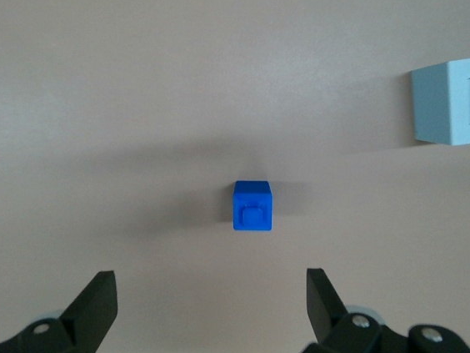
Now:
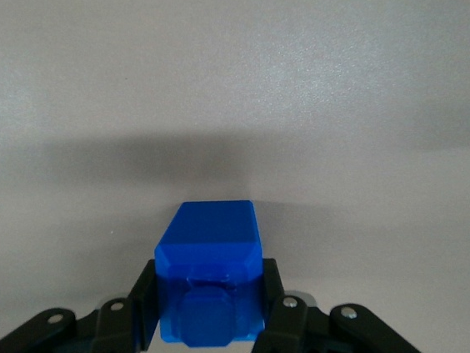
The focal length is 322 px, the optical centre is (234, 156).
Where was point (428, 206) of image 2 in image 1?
[350, 179]
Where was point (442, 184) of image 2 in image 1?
[355, 168]
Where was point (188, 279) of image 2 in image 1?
[245, 205]
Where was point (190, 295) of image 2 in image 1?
[246, 209]
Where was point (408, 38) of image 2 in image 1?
[336, 103]
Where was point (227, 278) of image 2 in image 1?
[259, 204]
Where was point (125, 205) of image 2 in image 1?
[209, 182]
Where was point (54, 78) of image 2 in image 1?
[177, 126]
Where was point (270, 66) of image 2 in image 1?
[274, 117]
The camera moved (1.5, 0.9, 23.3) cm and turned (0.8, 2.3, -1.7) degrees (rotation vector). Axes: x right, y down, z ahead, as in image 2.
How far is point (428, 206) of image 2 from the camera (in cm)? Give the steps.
Match in image 1: (350, 179)
Lens distortion: small
Corrected for the turn = (350, 179) rotated by (-0.8, -2.3, 1.7) degrees = (335, 186)
Disparity in x = 335 − 428 = -93 px
Pixels from centre = 335 − 234 = 101 px
Depth = (focal length × move right − pixels from centre × move ahead) / disparity = (322 × 1.5 − 101 × 23.3) / (-93) = (483 − 2353.3) / (-93) = -1870.3 / (-93) = 20.1 cm
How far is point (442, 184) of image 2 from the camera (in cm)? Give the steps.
Match in image 1: (355, 168)
Lens distortion: small
Corrected for the turn = (355, 168) rotated by (-0.8, -2.3, 1.7) degrees = (340, 176)
Disparity in x = 340 − 442 = -102 px
Pixels from centre = 340 − 234 = 106 px
Depth = (focal length × move right − pixels from centre × move ahead) / disparity = (322 × 1.5 − 106 × 23.3) / (-102) = (483 − 2469.8) / (-102) = -1986.8 / (-102) = 19.5 cm
